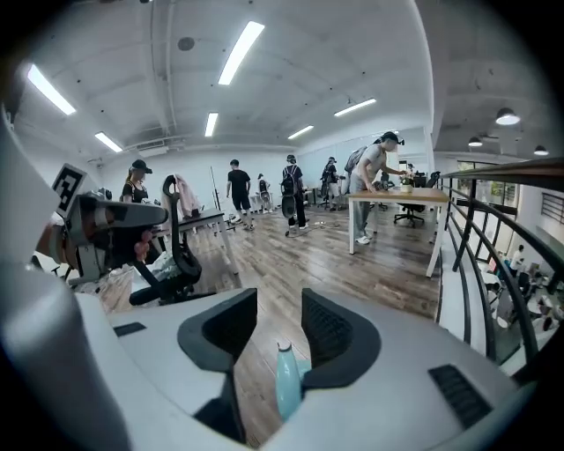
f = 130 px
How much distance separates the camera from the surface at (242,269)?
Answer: 1.627 metres
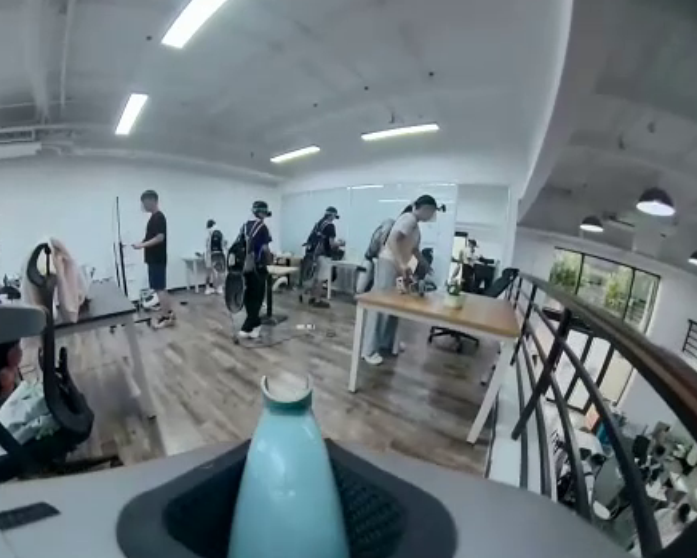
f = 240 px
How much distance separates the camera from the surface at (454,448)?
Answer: 1.249 metres
